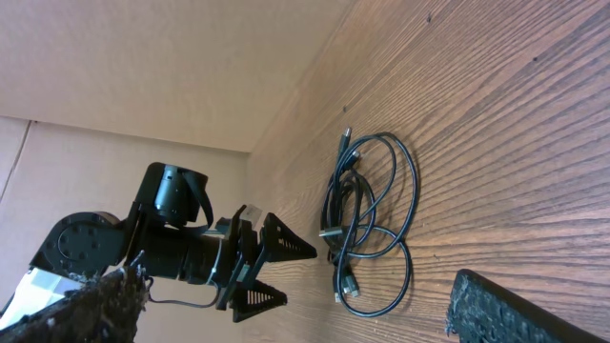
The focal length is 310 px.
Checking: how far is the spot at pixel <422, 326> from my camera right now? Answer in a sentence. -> The spot at pixel <422, 326> is at a depth of 11.6 inches.
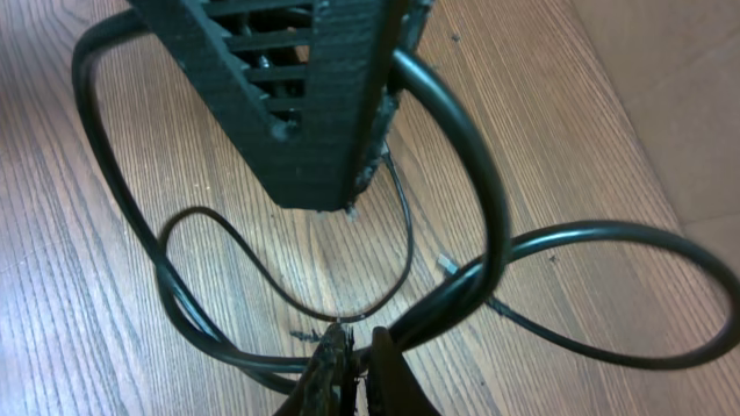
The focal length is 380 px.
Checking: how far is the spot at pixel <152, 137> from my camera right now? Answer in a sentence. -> The spot at pixel <152, 137> is at a depth of 14.1 inches.
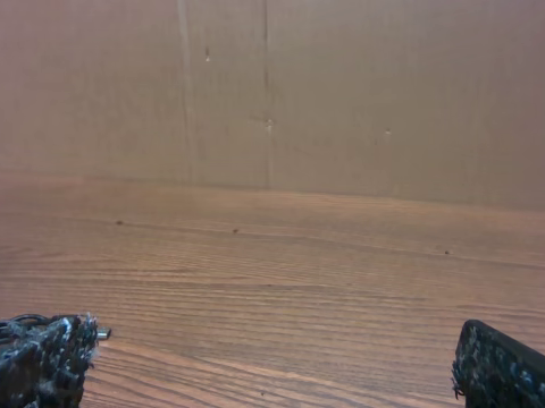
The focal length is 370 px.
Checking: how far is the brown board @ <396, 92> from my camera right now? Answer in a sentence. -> The brown board @ <396, 92> is at a depth of 21.7 inches.
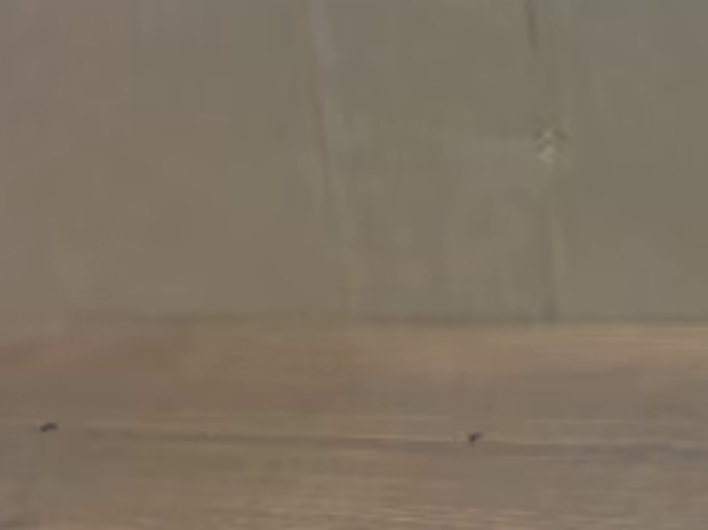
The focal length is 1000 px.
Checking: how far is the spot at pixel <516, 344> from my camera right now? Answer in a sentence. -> The spot at pixel <516, 344> is at a depth of 24.4 inches.
